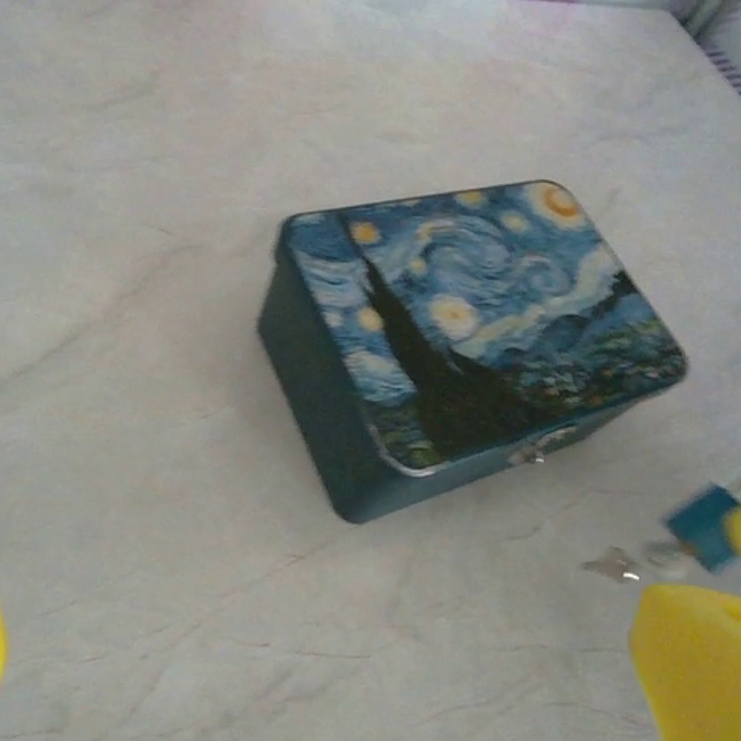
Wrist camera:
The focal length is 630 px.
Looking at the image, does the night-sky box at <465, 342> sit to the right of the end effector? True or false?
True
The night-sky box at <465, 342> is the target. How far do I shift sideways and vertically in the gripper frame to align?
Move the gripper 6.5 cm to the right and 2.9 cm down.
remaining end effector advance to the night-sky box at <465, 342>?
I'd say 18.0 cm.
